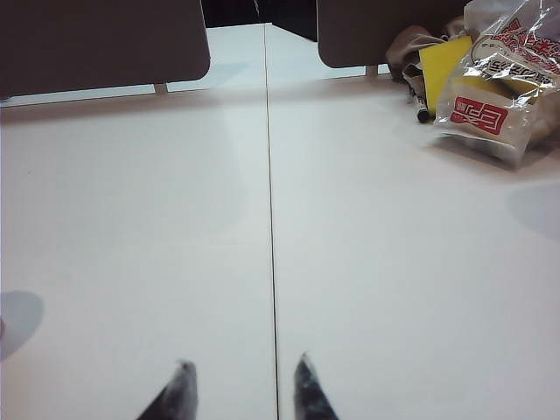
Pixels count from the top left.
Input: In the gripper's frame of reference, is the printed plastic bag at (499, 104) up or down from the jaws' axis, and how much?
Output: 4.5 cm down.
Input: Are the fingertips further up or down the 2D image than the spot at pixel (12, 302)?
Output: Down.
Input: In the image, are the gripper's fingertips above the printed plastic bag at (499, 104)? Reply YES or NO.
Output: NO.
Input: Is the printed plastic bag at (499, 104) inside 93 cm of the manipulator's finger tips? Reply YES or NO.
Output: YES.
